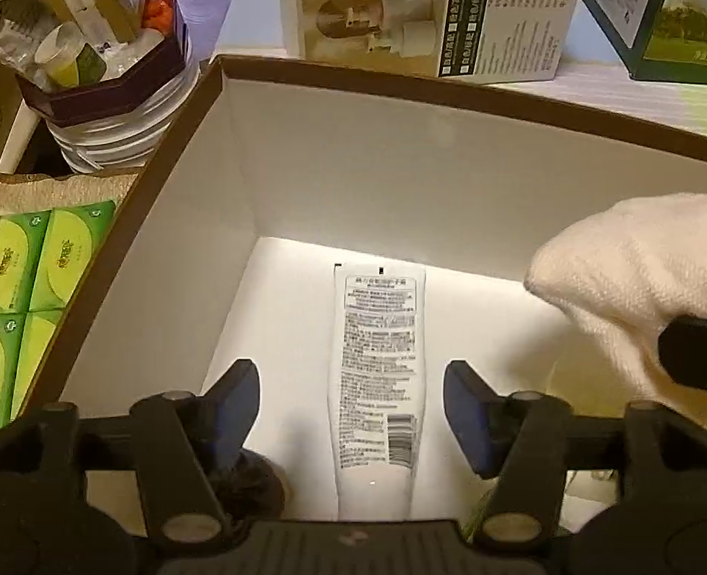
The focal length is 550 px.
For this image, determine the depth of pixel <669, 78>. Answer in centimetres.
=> 35.4 cm
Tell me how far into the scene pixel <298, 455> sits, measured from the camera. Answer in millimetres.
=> 231 mm
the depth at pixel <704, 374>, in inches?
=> 4.6 in
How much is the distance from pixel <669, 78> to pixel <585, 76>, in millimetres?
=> 75 mm
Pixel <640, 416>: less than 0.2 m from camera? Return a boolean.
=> true
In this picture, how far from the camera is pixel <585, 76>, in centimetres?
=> 35.9 cm
